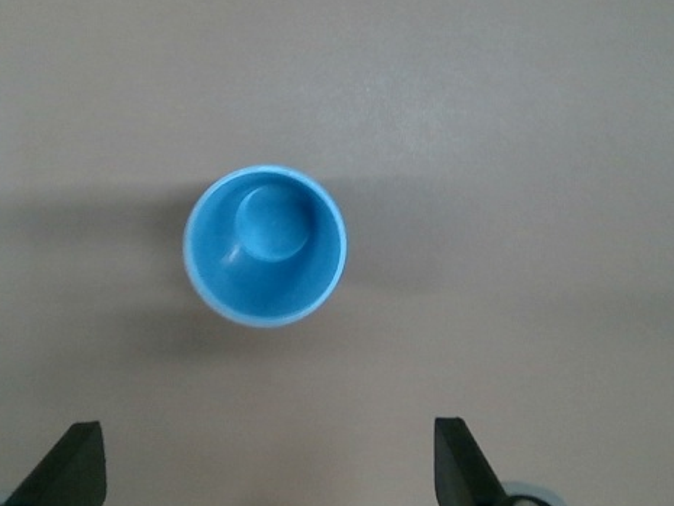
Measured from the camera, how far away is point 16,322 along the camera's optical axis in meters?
0.386

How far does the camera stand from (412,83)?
374 millimetres

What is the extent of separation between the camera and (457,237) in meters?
0.396

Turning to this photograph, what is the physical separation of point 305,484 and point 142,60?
1.064ft

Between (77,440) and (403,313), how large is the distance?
29.0 centimetres

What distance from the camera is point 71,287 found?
0.384m

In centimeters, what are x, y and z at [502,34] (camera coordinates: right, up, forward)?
(11.0, 14.6, 37.2)

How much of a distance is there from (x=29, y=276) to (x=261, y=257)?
0.163 metres

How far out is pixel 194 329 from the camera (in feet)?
1.300

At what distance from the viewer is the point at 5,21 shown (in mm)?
348

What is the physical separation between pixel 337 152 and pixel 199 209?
4.83 inches

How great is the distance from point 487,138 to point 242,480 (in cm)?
30.3

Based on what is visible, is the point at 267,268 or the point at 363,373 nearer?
the point at 267,268

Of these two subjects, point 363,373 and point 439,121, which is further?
point 363,373

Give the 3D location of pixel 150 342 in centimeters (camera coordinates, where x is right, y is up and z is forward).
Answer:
(-13.3, -6.4, 39.6)

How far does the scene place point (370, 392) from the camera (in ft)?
1.356

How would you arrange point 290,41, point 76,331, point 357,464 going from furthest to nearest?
point 357,464 → point 76,331 → point 290,41

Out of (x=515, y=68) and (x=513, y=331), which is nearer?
(x=515, y=68)

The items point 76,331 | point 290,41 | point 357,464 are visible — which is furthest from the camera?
point 357,464

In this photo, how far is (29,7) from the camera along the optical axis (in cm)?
34.7

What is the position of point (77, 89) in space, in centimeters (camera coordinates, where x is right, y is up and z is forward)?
(-17.3, 10.9, 35.9)

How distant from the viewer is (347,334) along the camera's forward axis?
404 millimetres

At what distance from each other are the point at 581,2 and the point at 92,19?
32.5cm
